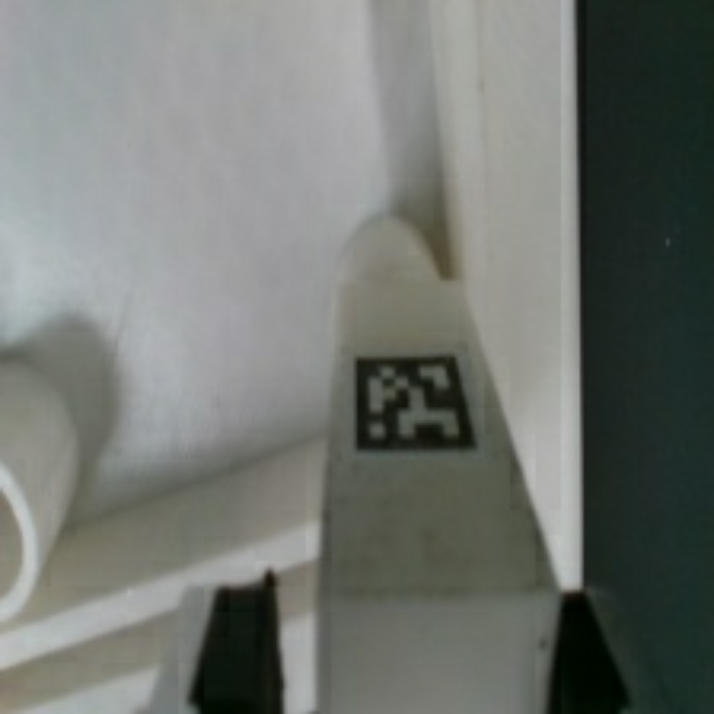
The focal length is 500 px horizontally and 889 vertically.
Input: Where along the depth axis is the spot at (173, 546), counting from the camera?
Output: Around 5.9 inches
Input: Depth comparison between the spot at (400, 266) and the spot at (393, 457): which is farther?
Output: The spot at (400, 266)
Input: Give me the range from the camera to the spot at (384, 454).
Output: Around 3.3 inches
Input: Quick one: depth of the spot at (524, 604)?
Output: Around 2.7 inches
